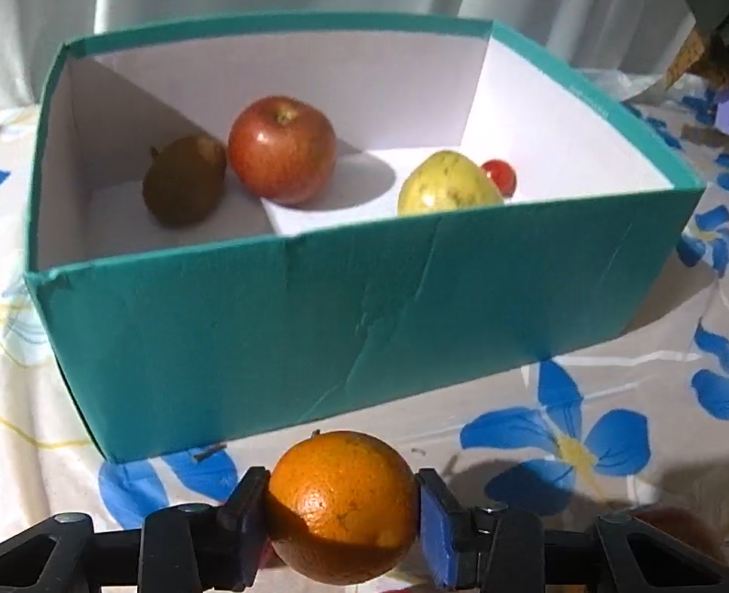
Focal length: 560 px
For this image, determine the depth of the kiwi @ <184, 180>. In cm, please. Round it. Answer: 31 centimetres
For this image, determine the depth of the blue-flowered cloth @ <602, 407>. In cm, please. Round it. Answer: 27 centimetres
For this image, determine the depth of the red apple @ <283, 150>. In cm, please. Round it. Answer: 31 centimetres
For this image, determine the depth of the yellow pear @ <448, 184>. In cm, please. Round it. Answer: 29 centimetres
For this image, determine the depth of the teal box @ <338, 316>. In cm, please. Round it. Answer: 19 centimetres
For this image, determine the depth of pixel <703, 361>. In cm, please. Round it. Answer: 31 centimetres
